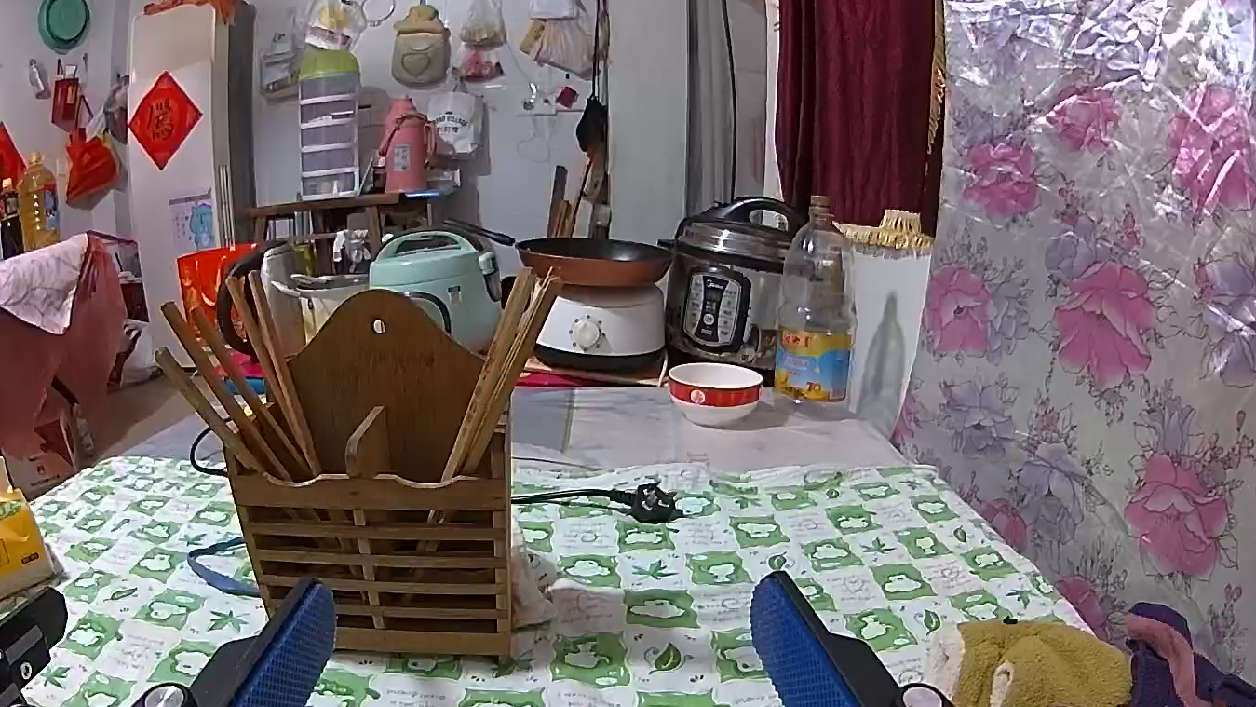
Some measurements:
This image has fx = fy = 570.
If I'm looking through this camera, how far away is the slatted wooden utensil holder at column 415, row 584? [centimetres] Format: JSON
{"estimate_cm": 28.4}
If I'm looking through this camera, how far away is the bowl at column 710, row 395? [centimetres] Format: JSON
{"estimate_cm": 65.8}
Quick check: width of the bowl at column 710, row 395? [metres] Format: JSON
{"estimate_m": 0.108}
